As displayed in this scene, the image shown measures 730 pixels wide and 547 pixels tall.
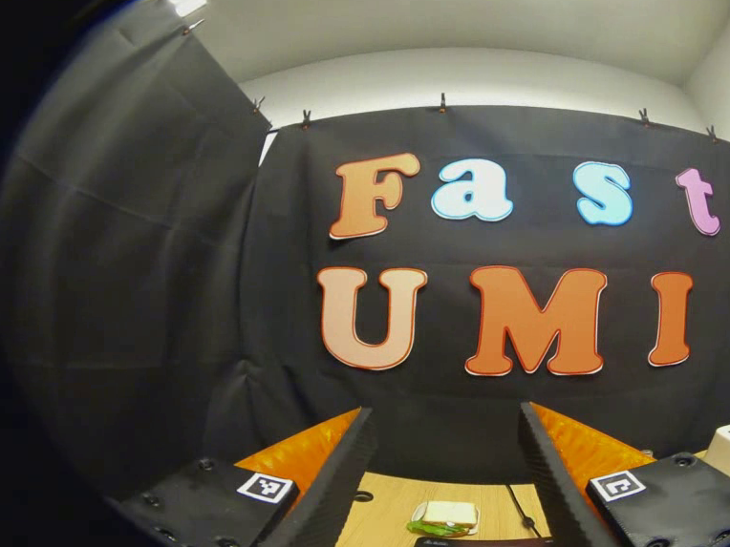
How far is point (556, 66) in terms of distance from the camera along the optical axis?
1354 mm

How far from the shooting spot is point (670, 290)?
1.692ft

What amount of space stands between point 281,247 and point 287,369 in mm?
456

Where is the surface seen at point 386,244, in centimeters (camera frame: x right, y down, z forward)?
(6.1, -9.4, 88.4)

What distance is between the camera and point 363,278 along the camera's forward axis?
0.874 metres

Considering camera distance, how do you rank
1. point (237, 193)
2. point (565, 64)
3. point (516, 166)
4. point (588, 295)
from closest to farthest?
point (588, 295) < point (516, 166) < point (237, 193) < point (565, 64)

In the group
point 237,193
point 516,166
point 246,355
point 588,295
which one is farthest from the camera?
point 237,193

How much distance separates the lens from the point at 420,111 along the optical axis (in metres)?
1.019

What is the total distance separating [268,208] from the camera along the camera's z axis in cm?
109.0

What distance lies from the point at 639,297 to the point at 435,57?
2.175 meters

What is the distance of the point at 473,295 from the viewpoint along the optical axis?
2.432 ft

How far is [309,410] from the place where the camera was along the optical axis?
2.785 ft

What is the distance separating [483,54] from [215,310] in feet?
7.737

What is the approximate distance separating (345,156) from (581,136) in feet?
2.783

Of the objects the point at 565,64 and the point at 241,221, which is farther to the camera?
the point at 565,64

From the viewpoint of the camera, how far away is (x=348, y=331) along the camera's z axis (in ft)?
2.778

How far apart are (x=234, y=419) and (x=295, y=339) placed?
1.170ft

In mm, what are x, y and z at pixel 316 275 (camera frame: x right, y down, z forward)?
(-152, 7, 948)

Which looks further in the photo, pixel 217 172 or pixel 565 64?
pixel 565 64

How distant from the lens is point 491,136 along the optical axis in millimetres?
862

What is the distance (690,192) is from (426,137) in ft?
3.133

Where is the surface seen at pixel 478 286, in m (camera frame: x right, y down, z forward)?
(0.287, 0.039, 0.739)

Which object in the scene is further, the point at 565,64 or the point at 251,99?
the point at 565,64
